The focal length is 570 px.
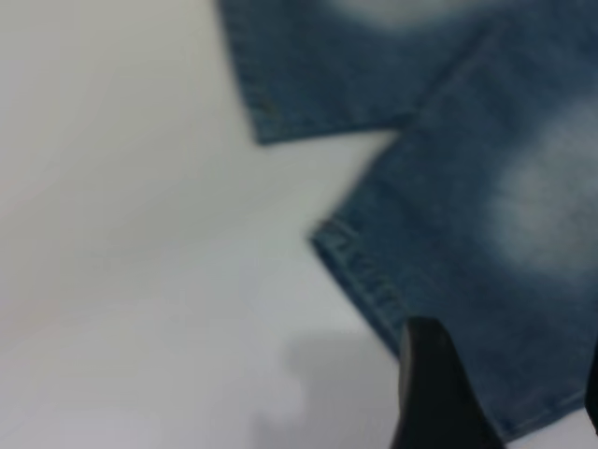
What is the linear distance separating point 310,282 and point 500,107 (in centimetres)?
16.9

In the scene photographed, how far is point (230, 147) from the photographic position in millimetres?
408

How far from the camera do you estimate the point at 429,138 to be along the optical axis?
1.247ft

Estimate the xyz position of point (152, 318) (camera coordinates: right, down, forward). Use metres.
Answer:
(-0.102, 0.059, 0.387)

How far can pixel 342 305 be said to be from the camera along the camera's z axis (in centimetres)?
37.9

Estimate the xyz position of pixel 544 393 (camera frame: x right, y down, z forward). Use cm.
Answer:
(14.4, 9.8, 34.9)

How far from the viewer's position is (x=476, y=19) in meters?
0.393

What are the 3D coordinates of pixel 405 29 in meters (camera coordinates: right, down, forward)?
(0.071, -0.142, 0.406)

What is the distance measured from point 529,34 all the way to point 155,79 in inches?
10.28

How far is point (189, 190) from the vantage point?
404 millimetres

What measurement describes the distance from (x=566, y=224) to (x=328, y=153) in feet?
0.526

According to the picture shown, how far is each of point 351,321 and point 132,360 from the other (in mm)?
148

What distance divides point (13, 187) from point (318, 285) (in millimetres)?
230

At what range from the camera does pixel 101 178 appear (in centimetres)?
41.1

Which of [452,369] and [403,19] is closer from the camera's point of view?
[452,369]

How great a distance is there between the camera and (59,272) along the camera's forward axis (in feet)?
1.306

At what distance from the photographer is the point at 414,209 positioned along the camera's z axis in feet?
1.237

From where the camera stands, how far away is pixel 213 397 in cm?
37.3

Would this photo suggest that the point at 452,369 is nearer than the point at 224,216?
Yes

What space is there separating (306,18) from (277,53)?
0.034 m
